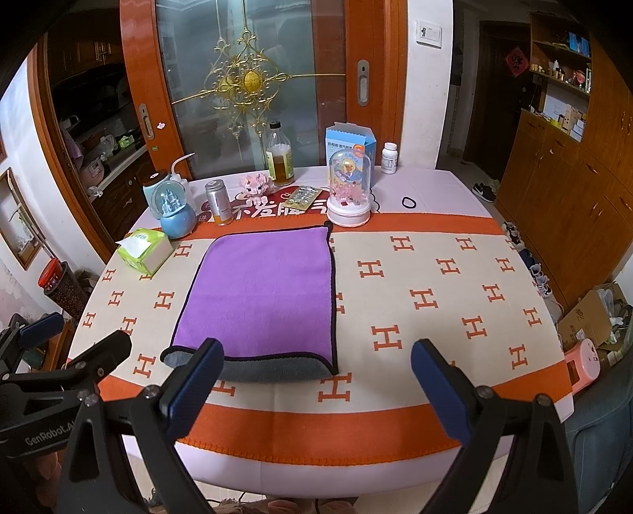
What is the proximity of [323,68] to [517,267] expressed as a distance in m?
0.80

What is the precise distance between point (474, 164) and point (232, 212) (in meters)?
3.42

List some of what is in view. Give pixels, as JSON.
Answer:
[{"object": "black hair tie", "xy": [410, 203]}]

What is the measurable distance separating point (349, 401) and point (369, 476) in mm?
121

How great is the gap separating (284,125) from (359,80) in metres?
0.30

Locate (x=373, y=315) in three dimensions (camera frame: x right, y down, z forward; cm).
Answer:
(9.6, 7.5, 40.3)

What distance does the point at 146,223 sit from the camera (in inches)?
25.11

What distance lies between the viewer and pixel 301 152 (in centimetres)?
81.5

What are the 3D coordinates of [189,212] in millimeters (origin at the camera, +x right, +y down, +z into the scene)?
(-334, -153, 554)

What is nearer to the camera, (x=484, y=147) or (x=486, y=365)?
(x=486, y=365)

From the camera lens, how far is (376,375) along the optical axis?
0.33m

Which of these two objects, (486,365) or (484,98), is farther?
(484,98)

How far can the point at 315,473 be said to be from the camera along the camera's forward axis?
240 millimetres

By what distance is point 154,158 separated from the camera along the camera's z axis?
747 millimetres

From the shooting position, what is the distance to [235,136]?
744mm

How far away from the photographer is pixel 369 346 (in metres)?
0.36

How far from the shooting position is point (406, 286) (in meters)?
0.44

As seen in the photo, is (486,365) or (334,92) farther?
(334,92)
